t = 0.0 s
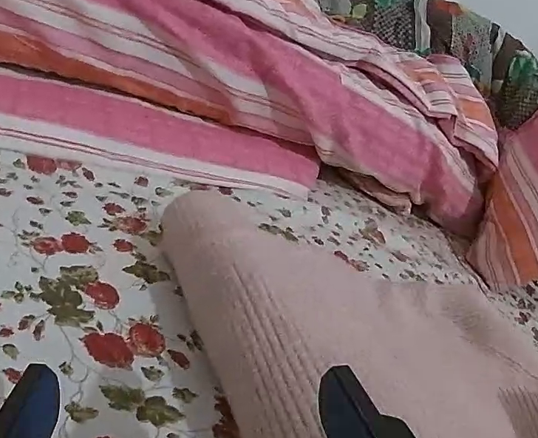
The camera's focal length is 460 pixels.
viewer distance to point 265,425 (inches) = 6.5
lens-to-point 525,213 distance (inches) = 22.6
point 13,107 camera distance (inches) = 11.8
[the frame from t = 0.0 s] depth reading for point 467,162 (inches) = 25.0
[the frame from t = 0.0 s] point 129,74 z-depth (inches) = 14.8
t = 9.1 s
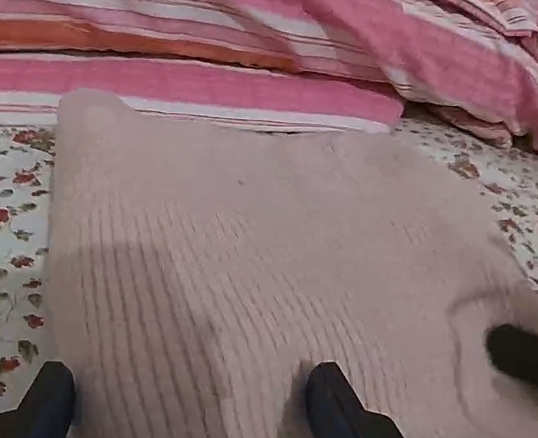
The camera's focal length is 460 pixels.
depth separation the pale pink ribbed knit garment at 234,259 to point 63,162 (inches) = 1.8
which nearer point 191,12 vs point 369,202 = point 369,202
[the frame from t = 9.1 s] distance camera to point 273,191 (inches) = 8.4
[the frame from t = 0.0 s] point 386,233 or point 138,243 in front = point 138,243
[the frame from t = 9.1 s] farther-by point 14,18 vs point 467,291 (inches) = 5.6
